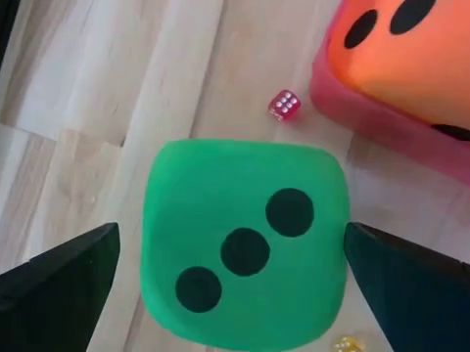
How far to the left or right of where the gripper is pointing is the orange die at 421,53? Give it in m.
About 0.060 m to the right, I think.
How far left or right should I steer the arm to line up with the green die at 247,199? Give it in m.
That's 0.005 m to the right.
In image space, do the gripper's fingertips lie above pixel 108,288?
Yes.
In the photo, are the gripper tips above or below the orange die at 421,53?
In the photo, the gripper tips are below the orange die at 421,53.
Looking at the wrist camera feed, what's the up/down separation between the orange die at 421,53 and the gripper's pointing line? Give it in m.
That's 0.059 m up, gripper frame.
